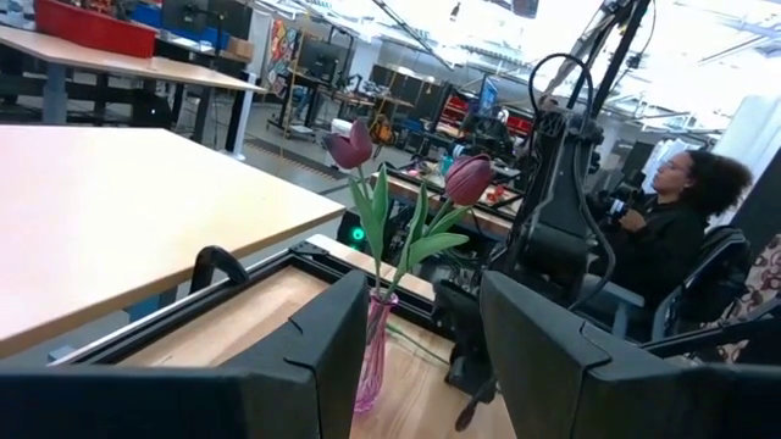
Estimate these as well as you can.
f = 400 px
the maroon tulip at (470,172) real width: 4 cm
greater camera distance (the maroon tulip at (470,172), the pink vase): the pink vase
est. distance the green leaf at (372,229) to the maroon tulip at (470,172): 13 cm
